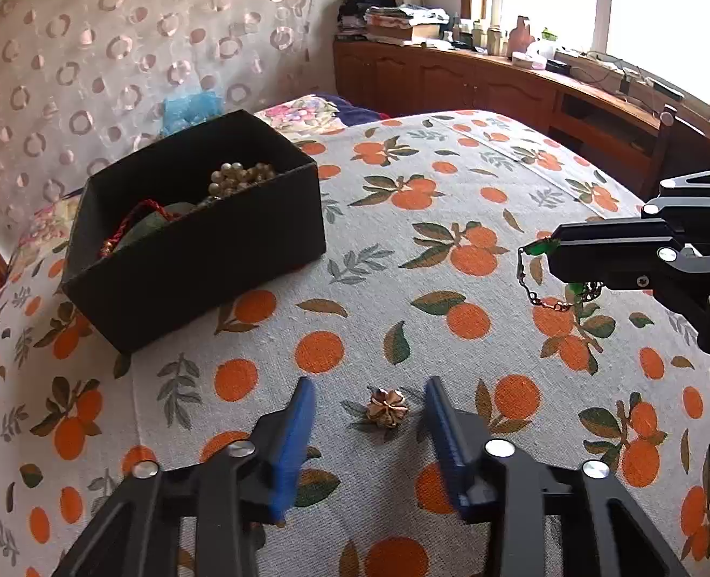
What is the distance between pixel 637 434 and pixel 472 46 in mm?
1865

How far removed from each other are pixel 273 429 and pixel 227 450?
0.63 inches

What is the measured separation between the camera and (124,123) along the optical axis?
1.363 metres

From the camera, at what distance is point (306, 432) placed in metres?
0.095

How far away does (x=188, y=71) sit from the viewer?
1.428m

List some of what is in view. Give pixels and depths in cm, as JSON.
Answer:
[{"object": "small bronze flower brooch", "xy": [386, 407], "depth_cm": 11.8}, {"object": "cluttered wooden cabinet", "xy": [479, 71], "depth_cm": 110.6}, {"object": "cloth", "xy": [425, 271], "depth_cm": 17.1}, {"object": "black open box", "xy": [194, 238], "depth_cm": 12.8}]

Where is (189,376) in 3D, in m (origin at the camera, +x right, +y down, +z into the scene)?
(-0.076, 0.039, 0.134)

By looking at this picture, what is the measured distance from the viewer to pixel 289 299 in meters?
0.162

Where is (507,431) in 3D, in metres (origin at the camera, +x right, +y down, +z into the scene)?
(0.060, 0.056, 0.112)

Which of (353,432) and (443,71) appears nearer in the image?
(353,432)

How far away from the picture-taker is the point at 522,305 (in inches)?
6.06

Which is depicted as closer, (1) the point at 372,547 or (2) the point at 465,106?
(1) the point at 372,547

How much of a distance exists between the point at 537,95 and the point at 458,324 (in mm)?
1270

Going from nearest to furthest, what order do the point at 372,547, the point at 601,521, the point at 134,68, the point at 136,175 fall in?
the point at 601,521, the point at 372,547, the point at 136,175, the point at 134,68

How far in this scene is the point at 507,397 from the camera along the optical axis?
0.401 ft

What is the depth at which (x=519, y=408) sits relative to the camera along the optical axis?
0.388 feet

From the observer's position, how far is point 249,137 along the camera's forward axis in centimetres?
20.8

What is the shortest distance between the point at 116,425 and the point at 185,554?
6.9cm
